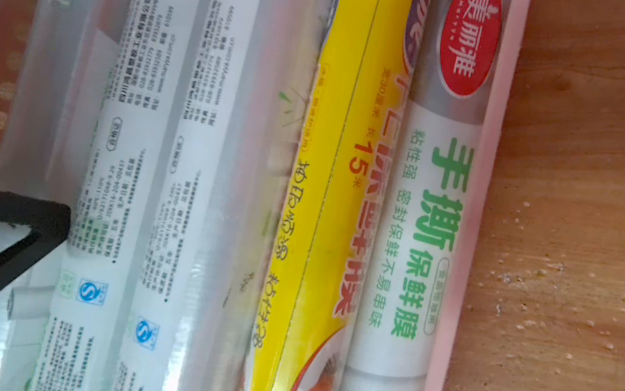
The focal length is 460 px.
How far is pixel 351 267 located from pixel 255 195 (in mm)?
46

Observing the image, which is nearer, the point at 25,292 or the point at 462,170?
the point at 462,170

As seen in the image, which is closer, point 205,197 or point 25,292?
point 205,197

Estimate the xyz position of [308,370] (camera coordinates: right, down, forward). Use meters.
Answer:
(0.000, 0.062, 0.182)

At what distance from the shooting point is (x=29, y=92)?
9.69 inches

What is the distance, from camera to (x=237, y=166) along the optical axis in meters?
0.182

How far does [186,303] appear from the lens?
0.607 ft

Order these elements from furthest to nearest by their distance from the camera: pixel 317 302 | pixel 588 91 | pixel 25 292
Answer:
pixel 25 292 > pixel 588 91 > pixel 317 302

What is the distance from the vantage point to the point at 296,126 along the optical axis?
0.625 feet

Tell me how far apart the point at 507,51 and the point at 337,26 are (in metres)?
0.069

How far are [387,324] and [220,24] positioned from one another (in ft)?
0.427

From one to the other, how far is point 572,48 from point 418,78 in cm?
8.9

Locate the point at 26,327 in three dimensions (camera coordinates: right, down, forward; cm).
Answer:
(-12.1, 5.3, 23.4)

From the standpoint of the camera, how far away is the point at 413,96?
0.630 feet

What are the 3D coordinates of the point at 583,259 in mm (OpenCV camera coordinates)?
(130, 29, 201)

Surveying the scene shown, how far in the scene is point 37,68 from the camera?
24.5cm

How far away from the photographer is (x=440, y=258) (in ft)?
0.624

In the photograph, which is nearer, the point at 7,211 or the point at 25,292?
the point at 7,211

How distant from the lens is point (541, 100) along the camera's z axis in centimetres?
21.3

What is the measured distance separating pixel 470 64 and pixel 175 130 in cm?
13.1

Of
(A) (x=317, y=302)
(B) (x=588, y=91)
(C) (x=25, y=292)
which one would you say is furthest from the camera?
(C) (x=25, y=292)

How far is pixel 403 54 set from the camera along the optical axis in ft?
0.581

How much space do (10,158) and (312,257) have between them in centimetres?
16.1
